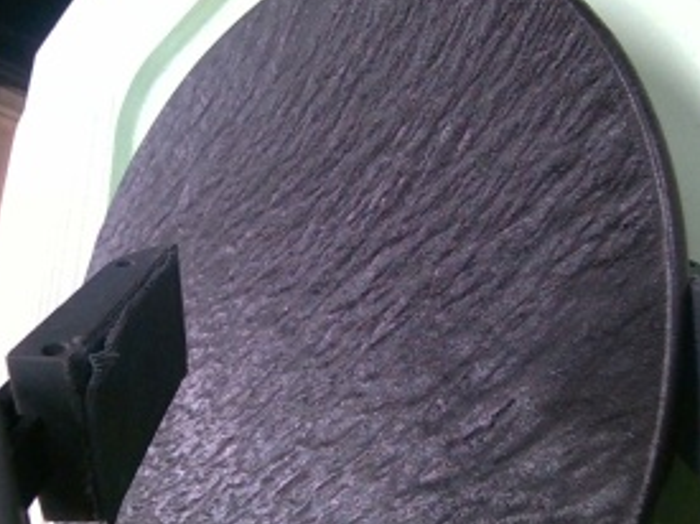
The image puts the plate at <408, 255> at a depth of 0.128 m.
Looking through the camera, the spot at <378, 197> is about 0.140 m away.
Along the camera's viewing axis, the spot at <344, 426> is 0.131 m out.
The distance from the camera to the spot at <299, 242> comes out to 0.159 m.
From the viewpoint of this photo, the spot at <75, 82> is 0.404 m away.
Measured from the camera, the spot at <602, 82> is 0.093 m away.
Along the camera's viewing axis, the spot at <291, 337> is 0.152 m out.
